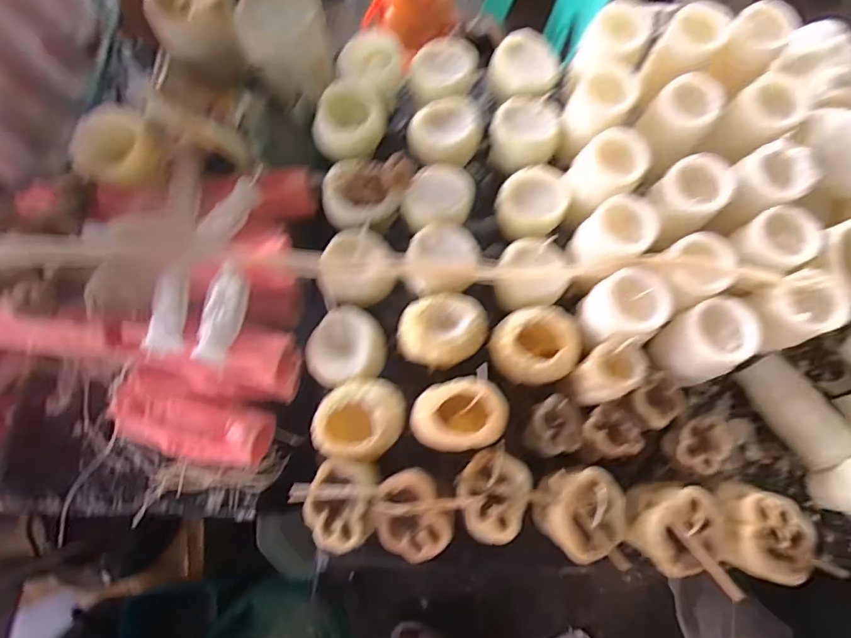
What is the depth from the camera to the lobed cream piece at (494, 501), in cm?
41.5
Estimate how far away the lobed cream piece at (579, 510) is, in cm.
40.3
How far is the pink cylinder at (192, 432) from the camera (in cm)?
48.0
